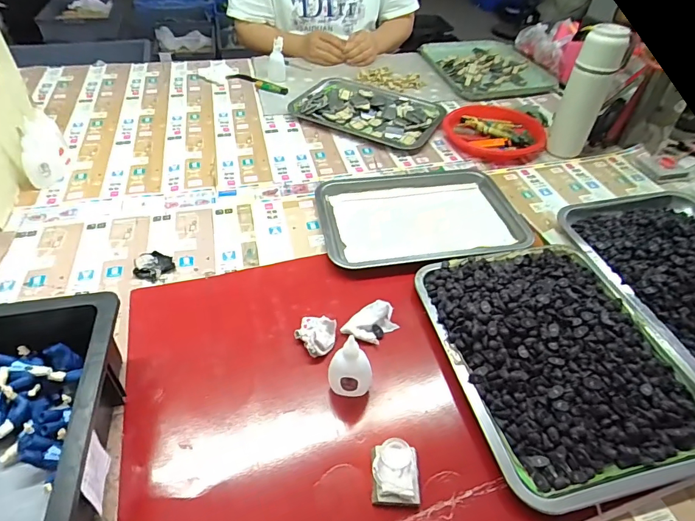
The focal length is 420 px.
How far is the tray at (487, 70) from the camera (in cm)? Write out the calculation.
Endpoints: (418, 49), (557, 87)
Actual span ≈ 38.3 cm
Apparent span = √((557 - 418)² + (87 - 49)²) = 144 px
Depth = focal length × actual span / apparent span = 420 × 38.3 / 144 = 111.7 cm
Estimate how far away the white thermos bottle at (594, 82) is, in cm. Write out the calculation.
Endpoints: (615, 24), (559, 157)
Actual span ≈ 26.6 cm
Apparent span = √((615 - 559)² + (157 - 24)²) = 144 px
Depth = focal length × actual span / apparent span = 420 × 26.6 / 144 = 77.6 cm
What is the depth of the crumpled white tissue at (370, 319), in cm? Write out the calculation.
Endpoints: (343, 334), (387, 301)
Actual span ≈ 6.7 cm
Apparent span = √((387 - 343)² + (334 - 301)²) = 55 px
Depth = focal length × actual span / apparent span = 420 × 6.7 / 55 = 51.2 cm
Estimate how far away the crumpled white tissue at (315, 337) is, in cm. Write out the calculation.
Endpoints: (294, 336), (335, 336)
Actual span ≈ 5.0 cm
Apparent span = 335 - 294 = 41 px
Depth = focal length × actual span / apparent span = 420 × 5.0 / 41 = 51.2 cm
